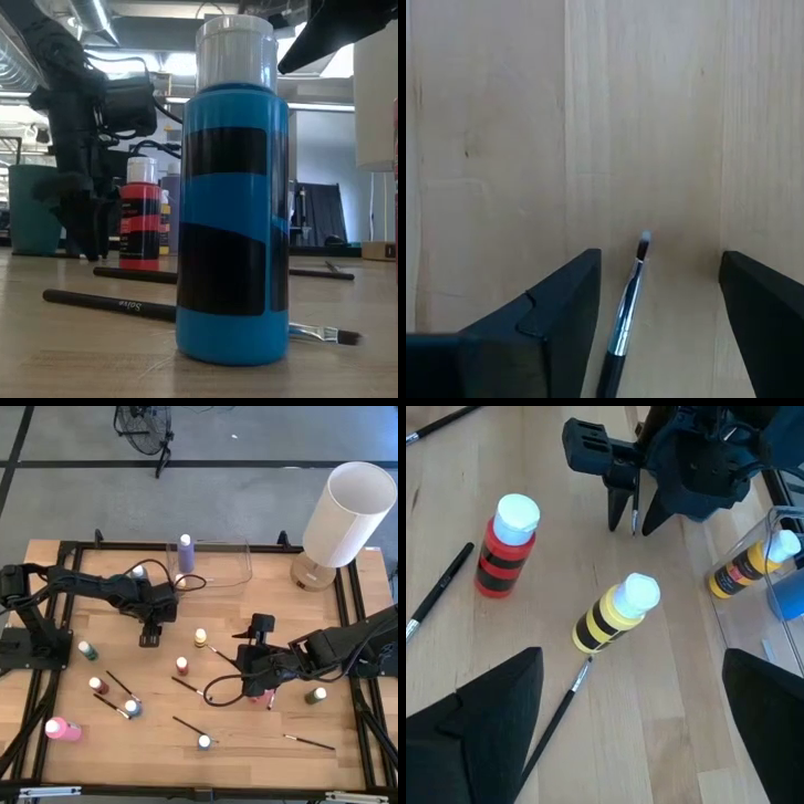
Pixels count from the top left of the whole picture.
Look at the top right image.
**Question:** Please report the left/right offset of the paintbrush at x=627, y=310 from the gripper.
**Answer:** Left 1 centimeter.

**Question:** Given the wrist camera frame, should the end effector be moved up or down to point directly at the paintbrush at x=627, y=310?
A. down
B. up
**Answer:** A

